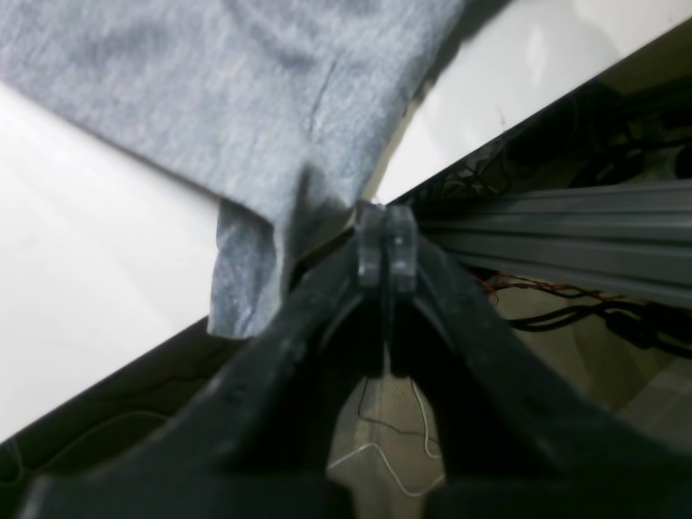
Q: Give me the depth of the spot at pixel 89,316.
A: 6.6in.
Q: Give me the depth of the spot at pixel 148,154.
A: 6.4in.
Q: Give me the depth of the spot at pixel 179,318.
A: 6.9in.
